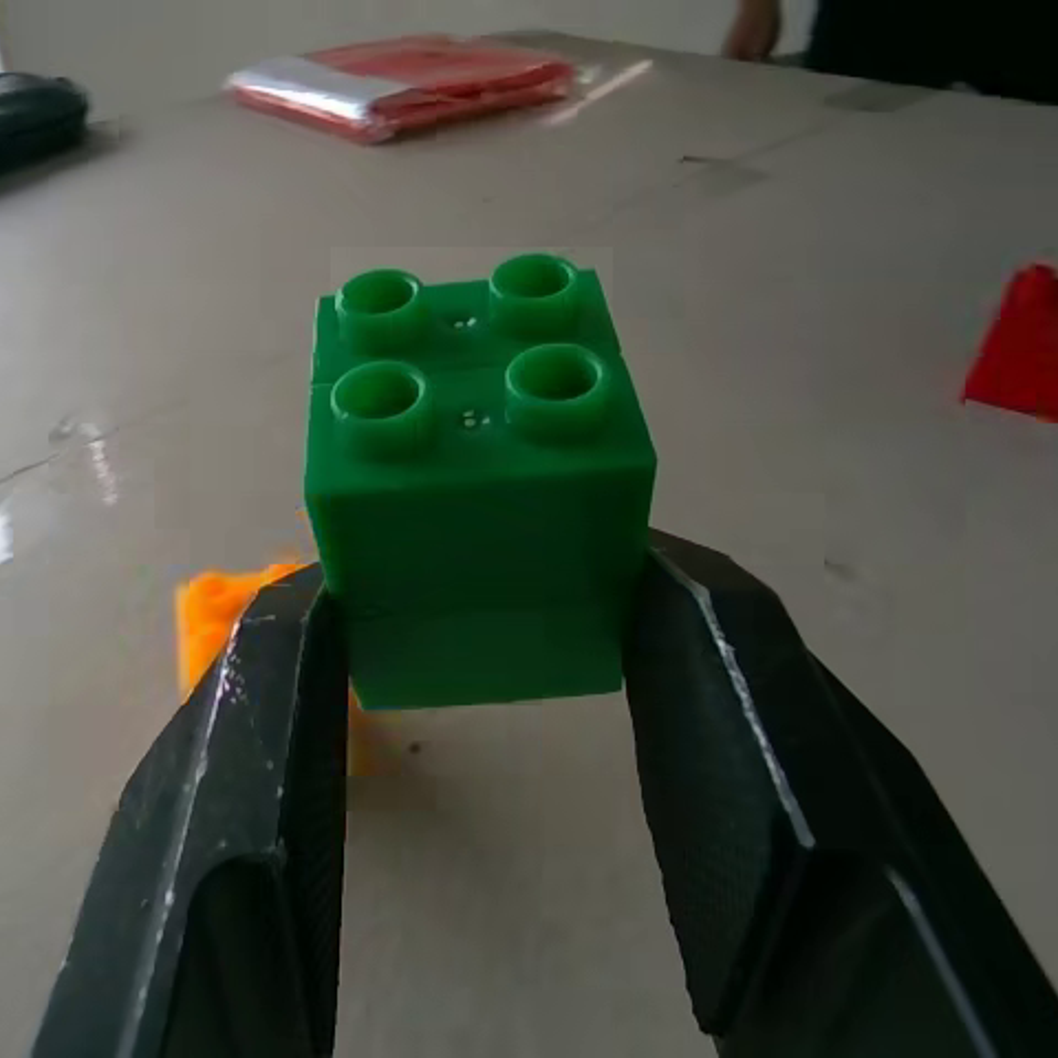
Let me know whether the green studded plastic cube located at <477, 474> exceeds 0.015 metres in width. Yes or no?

Yes.

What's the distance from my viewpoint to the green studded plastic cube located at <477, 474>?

It's about 0.081 metres away.

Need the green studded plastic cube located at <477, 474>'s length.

My estimate is 0.050 metres.

